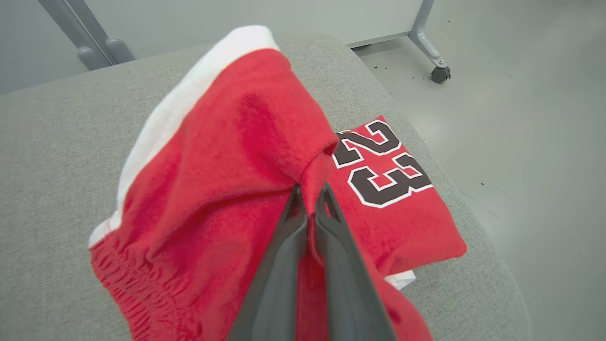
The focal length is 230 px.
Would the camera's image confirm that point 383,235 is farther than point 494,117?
No

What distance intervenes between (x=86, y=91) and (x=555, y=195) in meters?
1.042

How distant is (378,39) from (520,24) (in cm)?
88.8

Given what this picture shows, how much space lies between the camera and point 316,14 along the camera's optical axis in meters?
0.645

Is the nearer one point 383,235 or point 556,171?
point 383,235

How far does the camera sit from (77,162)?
20.6 cm

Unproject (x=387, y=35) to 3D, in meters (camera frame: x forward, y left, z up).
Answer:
(0.799, -0.296, 0.471)

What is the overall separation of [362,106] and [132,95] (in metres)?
0.262

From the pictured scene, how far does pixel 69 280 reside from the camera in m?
0.162

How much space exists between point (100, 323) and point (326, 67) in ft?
1.095

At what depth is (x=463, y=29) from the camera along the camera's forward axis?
102.0cm

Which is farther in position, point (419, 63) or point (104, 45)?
point (419, 63)

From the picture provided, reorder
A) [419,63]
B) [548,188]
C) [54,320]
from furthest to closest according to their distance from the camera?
[419,63] > [548,188] > [54,320]

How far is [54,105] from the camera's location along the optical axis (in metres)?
0.242

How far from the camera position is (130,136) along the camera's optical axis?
0.732 ft

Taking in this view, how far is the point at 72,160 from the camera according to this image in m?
0.207

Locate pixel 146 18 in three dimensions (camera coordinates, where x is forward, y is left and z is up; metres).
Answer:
(0.504, 0.352, 0.341)

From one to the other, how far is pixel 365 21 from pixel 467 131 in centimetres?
47.5

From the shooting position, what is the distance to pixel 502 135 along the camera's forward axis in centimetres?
72.1

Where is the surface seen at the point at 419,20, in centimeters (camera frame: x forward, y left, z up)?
(78.2, -40.5, 51.6)

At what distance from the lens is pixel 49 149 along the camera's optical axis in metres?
0.212

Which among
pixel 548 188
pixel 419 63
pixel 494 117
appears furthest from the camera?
pixel 419 63

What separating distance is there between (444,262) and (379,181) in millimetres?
91
